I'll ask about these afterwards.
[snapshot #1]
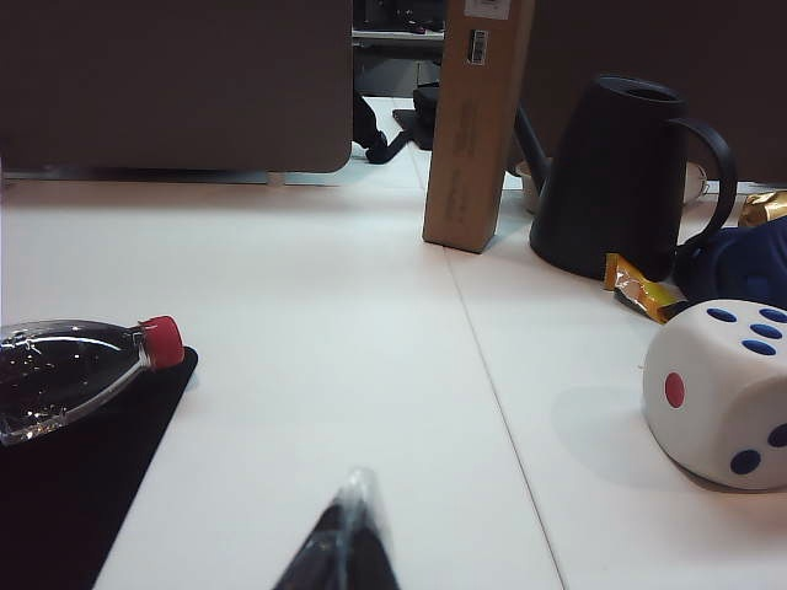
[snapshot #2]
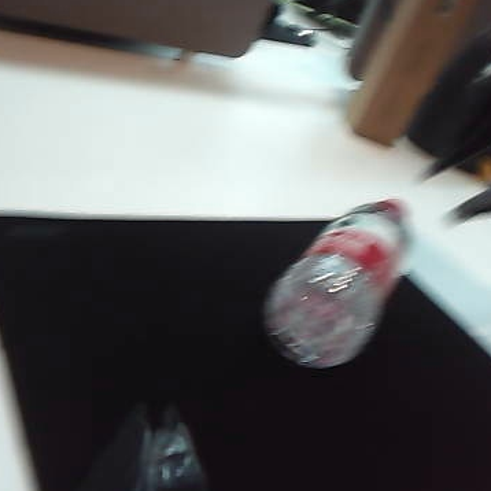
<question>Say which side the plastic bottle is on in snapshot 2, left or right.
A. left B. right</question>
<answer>B.</answer>
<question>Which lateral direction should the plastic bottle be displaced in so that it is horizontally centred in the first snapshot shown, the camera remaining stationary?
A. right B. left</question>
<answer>A.</answer>
